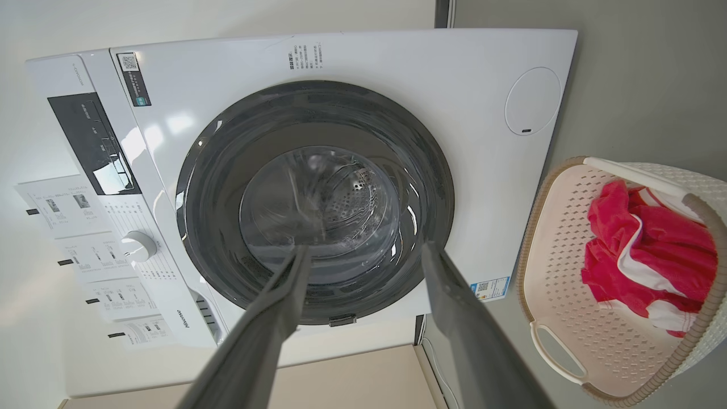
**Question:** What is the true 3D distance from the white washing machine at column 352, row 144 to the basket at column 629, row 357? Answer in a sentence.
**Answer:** The 3D distance between the white washing machine at column 352, row 144 and the basket at column 629, row 357 comes to 0.51 m.

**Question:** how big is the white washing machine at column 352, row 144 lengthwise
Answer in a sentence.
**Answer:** Taking its longest dimension, the white washing machine at column 352, row 144 measures about 0.80 m.

